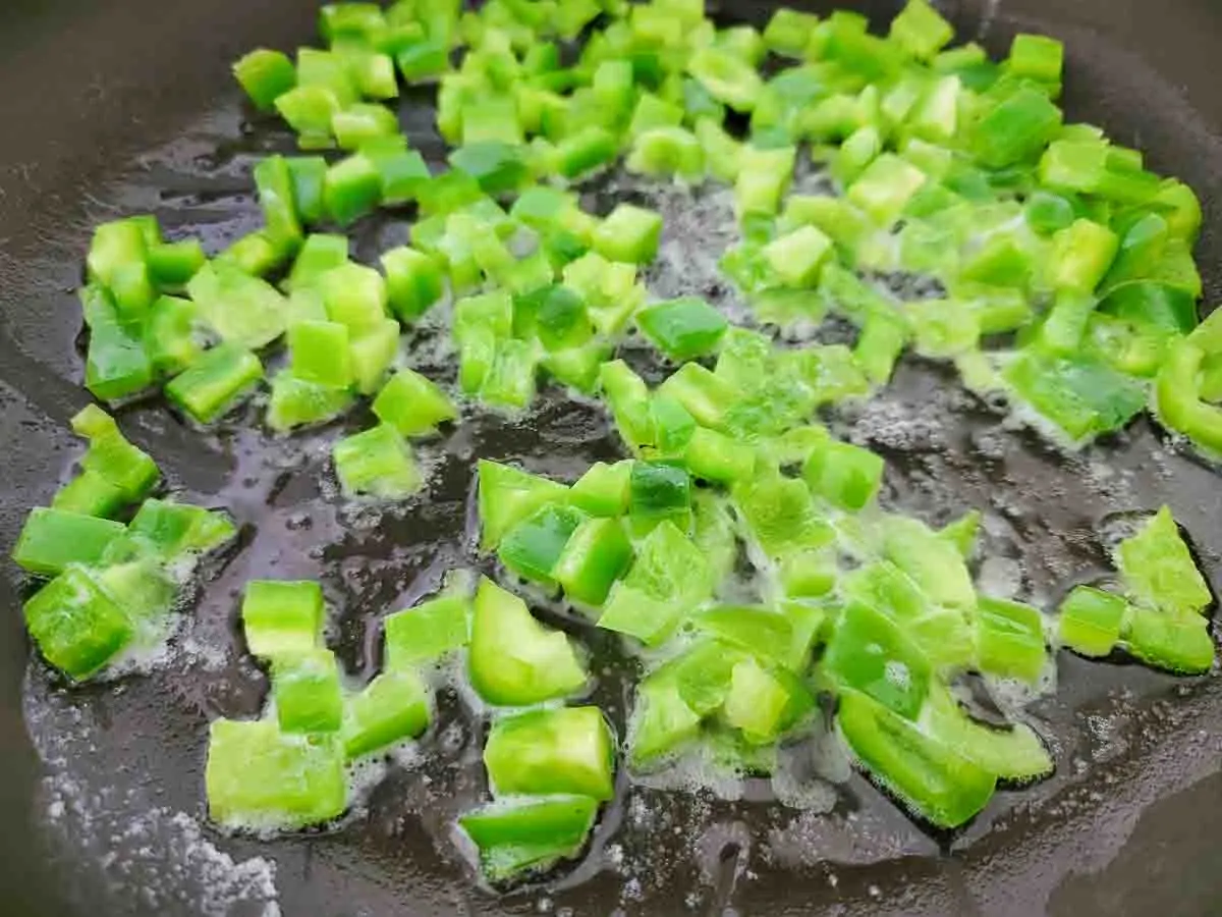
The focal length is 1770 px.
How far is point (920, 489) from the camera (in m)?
0.210
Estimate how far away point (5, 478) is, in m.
0.209
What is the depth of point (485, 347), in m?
0.218
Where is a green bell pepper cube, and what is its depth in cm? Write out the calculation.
Location: (912, 763)
Edge pixels: (838, 707), (979, 811)
Size in pixels = √((979 − 838)² + (811 − 707)²) = 175 px
Physical size ≈ 1.8 cm
Distance = focal length × physical size ÷ size in pixels = 1770 × 1.8 ÷ 175 = 18.2 cm
